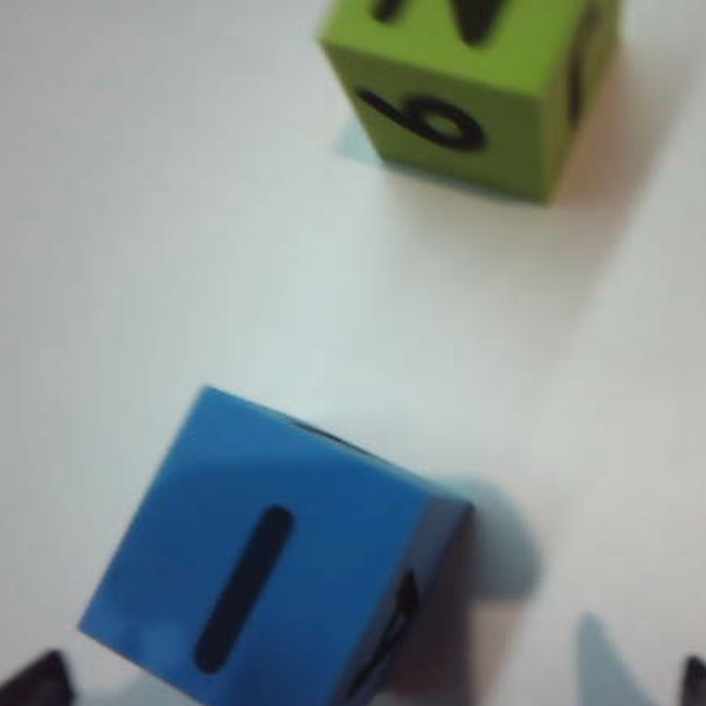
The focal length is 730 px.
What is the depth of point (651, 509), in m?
0.168
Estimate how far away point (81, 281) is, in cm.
20.8
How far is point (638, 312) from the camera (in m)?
0.176
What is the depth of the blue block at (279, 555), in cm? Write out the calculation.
Physical span ≈ 5.1 cm
Edge pixels: (202, 703), (340, 441)
Apparent span = sqrt((340 - 202)^2 + (703 - 441)^2) = 296 px
Depth = focal length * physical span / apparent span = 730 * 5.1 / 296 = 12.6 cm
